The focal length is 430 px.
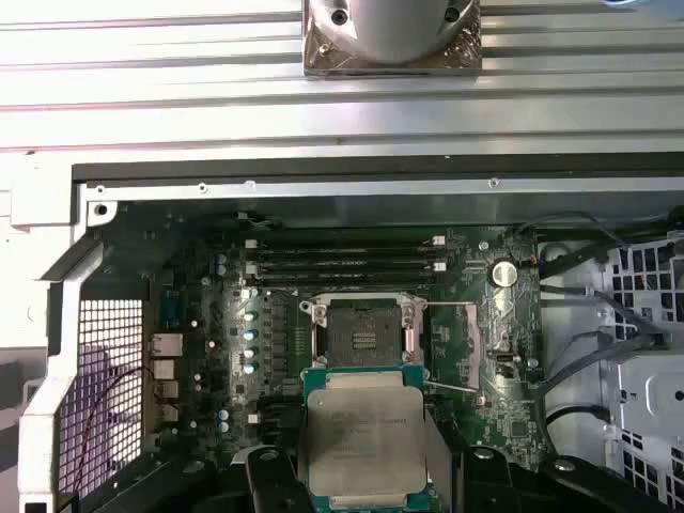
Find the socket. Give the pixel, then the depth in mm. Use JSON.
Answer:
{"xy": [363, 326], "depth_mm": 340}

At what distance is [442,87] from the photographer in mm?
379

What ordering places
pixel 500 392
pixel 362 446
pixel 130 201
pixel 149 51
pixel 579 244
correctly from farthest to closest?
pixel 149 51 > pixel 579 244 > pixel 500 392 > pixel 130 201 > pixel 362 446

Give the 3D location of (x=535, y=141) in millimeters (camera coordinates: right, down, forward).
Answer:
(171, -104, 368)

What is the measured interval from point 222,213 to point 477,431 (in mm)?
257

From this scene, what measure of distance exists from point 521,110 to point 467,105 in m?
0.05

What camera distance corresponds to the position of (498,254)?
34.4 cm

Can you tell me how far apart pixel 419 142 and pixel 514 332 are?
0.590 ft

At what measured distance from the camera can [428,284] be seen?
343 mm

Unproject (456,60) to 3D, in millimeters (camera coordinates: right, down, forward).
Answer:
(103, -176, 369)

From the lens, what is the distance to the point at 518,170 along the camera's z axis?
0.20 metres

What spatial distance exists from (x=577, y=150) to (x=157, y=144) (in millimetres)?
369

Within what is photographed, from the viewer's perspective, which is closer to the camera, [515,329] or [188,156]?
[515,329]

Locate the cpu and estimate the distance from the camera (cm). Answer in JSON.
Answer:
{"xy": [363, 433], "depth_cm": 15.6}

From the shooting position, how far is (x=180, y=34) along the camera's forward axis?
384mm

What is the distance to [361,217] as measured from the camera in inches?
12.37

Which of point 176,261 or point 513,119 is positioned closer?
point 176,261

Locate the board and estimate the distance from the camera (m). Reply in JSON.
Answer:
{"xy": [215, 268], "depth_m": 0.347}

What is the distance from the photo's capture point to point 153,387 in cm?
31.9

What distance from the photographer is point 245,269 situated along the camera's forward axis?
1.136 feet
